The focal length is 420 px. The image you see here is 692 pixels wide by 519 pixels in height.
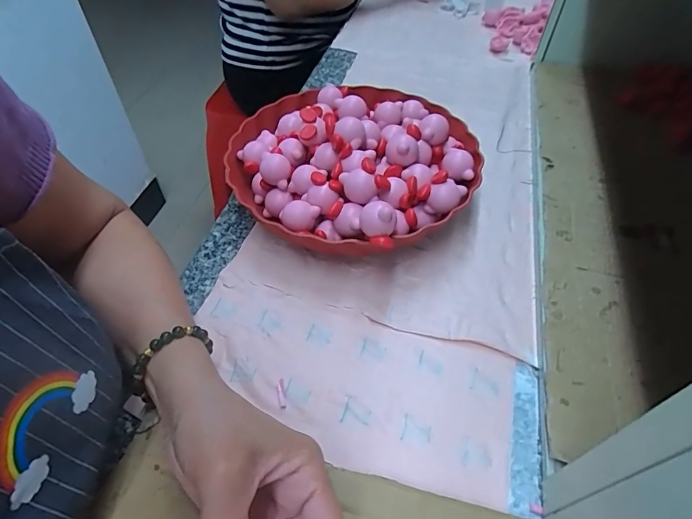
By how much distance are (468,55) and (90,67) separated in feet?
3.192

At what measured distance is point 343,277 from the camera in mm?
381

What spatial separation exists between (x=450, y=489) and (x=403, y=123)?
0.330 m

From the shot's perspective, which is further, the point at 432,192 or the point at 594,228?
the point at 594,228

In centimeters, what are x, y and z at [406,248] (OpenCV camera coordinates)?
(5.6, -1.0, 40.0)

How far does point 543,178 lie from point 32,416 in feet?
1.567

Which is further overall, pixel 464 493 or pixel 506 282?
pixel 506 282

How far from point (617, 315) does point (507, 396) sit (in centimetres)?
11.8

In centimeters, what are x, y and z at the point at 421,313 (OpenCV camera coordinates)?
(6.2, 4.5, 35.4)

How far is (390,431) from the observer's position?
0.292m

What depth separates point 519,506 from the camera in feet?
0.873

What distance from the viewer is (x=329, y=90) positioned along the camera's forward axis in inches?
18.87

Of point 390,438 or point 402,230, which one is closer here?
point 390,438

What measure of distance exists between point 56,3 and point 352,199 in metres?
1.087

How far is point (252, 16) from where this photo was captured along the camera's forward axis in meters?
0.797

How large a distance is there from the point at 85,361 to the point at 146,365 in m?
0.041

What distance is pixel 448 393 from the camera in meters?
0.311

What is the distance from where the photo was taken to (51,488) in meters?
0.206

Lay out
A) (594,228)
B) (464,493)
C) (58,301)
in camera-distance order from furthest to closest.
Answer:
(594,228) > (464,493) > (58,301)

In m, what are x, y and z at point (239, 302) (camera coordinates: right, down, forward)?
(-0.091, 0.037, 0.358)

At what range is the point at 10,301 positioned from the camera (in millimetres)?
196

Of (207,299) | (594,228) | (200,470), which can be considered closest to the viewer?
(200,470)

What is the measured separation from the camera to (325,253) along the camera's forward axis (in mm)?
388
